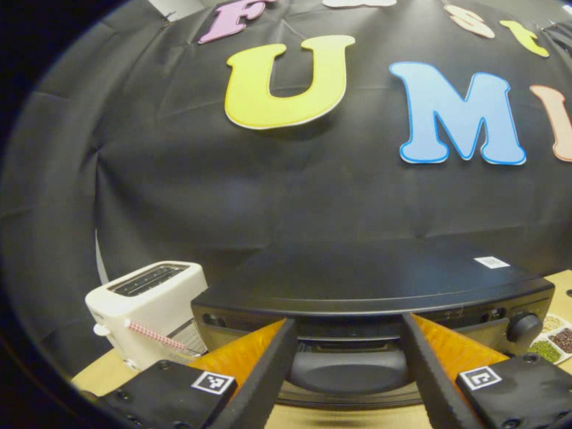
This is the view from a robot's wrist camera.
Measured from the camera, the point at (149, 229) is 61.1 cm away.
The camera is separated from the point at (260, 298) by 19.4 cm.
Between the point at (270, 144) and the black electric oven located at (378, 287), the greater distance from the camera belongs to the point at (270, 144).
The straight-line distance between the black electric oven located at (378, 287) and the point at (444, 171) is 39.6 cm.
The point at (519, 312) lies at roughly 10.7 cm from the camera.
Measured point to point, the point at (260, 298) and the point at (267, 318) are 2.8 cm apart.
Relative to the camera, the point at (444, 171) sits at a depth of 42.0 cm.
